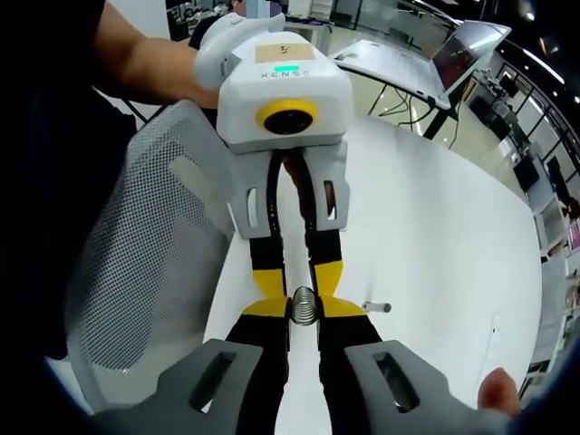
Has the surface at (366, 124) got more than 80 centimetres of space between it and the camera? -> no
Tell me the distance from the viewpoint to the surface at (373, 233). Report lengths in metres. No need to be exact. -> 0.28 metres
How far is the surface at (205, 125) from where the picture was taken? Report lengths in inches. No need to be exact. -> 8 inches
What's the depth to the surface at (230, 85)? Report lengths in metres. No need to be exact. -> 0.06 metres
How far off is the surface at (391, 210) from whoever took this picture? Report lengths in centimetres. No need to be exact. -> 30 centimetres
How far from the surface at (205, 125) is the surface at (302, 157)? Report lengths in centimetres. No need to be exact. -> 16 centimetres
